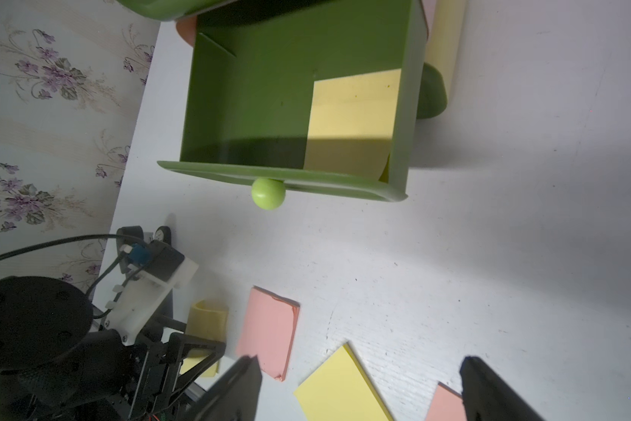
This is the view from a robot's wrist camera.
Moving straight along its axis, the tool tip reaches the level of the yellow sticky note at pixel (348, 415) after 7.6cm.
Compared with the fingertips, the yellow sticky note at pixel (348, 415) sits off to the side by 0.6cm to the left.
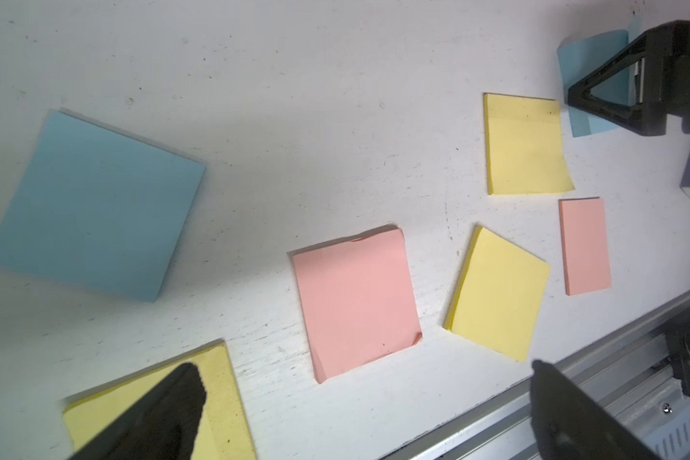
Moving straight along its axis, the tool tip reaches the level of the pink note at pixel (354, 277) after 10.7cm.
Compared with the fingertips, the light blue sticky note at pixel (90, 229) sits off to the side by 15.2cm to the left.
